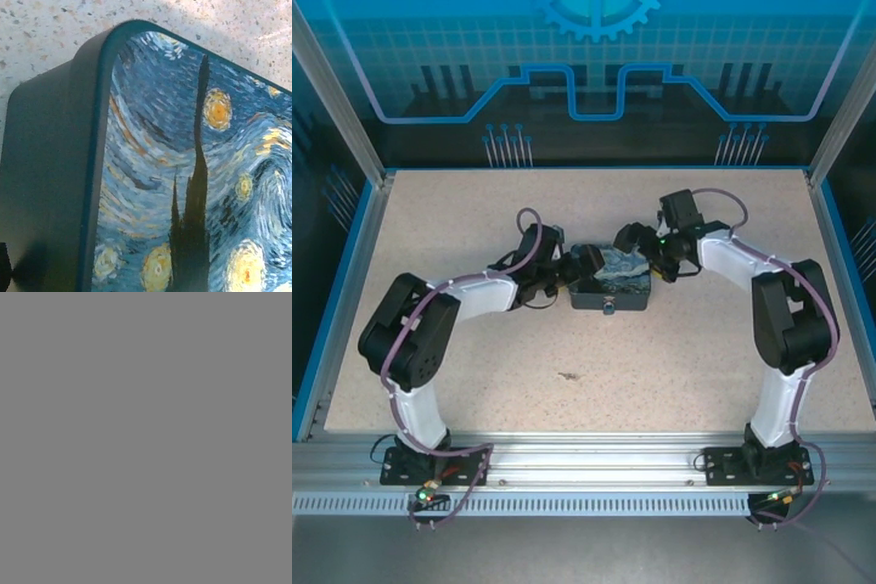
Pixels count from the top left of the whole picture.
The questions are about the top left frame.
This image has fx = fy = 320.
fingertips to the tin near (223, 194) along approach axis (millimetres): 11
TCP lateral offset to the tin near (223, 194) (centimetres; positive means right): 1.8
